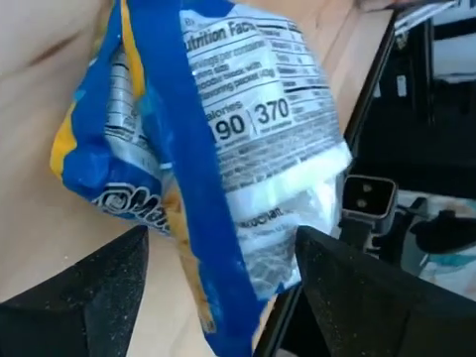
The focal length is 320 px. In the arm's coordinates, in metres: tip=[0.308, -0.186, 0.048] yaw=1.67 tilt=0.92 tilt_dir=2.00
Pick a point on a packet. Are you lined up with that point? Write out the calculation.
Packet: pixel (103, 162)
Spot straight below the gripper: (221, 237)
Gap right in the picture ~ -0.032 m
Gap up in the picture ~ 0.025 m
Picture right, in the arm's axes = (cos(yaw), sin(yaw)) = (cos(1.67), sin(1.67)) = (-0.099, 0.995)
Picture up, in the arm's axes = (-sin(yaw), cos(yaw)) = (-0.995, -0.099)
Move = gap right * picture right + gap up * picture up = -0.032 * (-0.099, 0.995) + 0.025 * (-0.995, -0.099) = (-0.022, -0.034) m
New position = tip + move = (0.308, -0.186) + (-0.022, -0.034) = (0.286, -0.220) m
Distance to move = sqrt((-0.022)**2 + (-0.034)**2) = 0.040 m
Lined up (within 0.02 m)? 0.040 >= 0.02, so no
